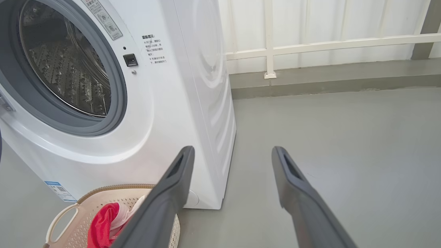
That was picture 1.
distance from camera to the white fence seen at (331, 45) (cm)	118.0
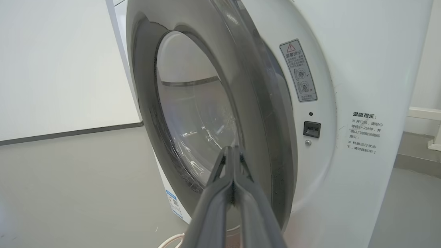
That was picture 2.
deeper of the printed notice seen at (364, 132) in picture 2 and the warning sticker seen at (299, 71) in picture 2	warning sticker
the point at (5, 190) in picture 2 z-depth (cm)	118.2
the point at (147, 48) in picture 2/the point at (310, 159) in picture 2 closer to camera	point at (310, 159) in picture 2
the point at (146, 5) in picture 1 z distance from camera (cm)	31.6
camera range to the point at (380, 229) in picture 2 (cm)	61.0
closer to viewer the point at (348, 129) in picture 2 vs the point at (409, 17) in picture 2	point at (409, 17) in picture 2
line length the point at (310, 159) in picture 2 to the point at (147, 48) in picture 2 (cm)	39.7
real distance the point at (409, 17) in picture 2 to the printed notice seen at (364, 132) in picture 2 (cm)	11.8
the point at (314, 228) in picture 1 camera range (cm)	6.3
